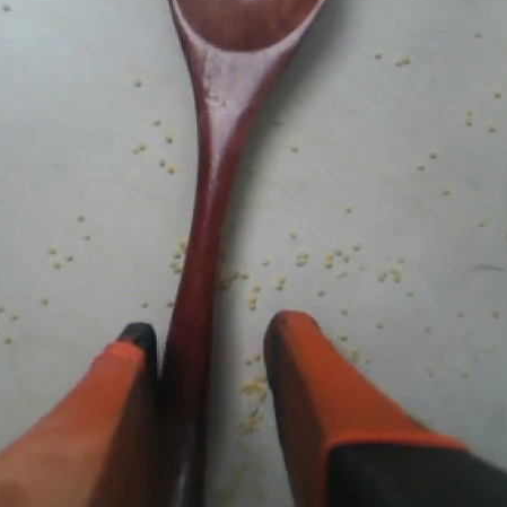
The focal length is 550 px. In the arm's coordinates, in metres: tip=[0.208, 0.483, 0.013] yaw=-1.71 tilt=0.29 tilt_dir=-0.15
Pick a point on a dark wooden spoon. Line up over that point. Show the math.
Dark wooden spoon: at (243, 16)
Going straight down, the gripper lands at: (217, 359)
Error right in the picture ≈ 0.004 m
Error up in the picture ≈ 0.077 m
Picture right, in the arm's axes = (cos(yaw), sin(yaw)) = (cos(-1.71), sin(-1.71)) = (-0.139, -0.990)
Picture up, in the arm's axes = (-sin(yaw), cos(yaw)) = (0.990, -0.139)
Move = error right × picture right + error up × picture up = 0.004 × (-0.139, -0.990) + 0.077 × (0.990, -0.139) = (0.076, -0.015) m
Target = tip + move = (0.208, 0.483) + (0.076, -0.015) = (0.284, 0.468) m
Distance to move = √(0.076² + (-0.015)²) = 0.077 m
Lined up already (within 0.02 m)? 0.077 ≥ 0.02, so no
